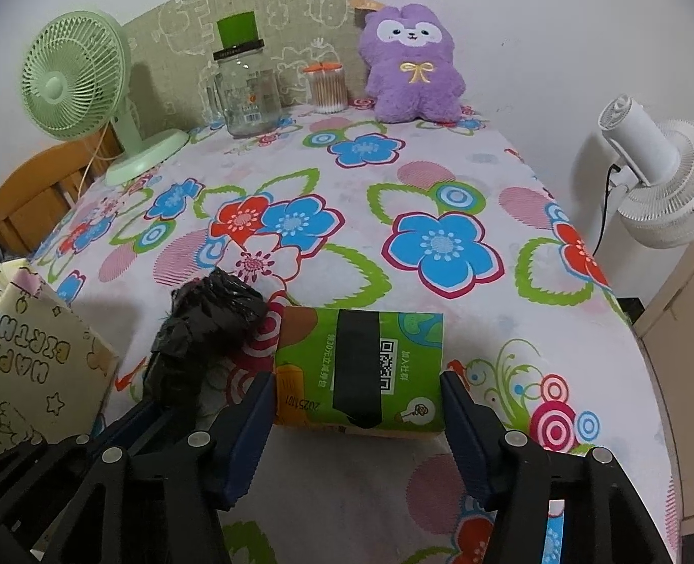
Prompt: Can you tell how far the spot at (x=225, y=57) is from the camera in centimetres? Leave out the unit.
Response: 32

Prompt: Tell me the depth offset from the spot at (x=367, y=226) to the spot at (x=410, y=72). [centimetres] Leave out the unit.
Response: 11

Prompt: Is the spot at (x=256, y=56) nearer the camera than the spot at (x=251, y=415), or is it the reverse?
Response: spot at (x=251, y=415)

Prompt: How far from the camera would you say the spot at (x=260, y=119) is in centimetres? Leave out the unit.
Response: 39

